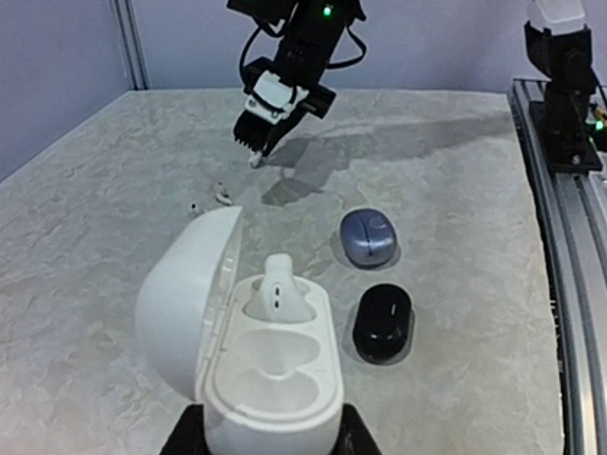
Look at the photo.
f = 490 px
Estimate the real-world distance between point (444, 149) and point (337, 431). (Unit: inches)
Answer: The distance is about 21.6 in.
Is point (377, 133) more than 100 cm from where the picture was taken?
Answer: no
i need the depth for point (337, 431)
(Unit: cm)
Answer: 8.3 cm or so.
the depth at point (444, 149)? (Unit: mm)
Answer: The depth is 587 mm.
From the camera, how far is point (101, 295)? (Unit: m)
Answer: Approximately 0.419 m.
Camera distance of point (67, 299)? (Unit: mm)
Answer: The depth is 415 mm.
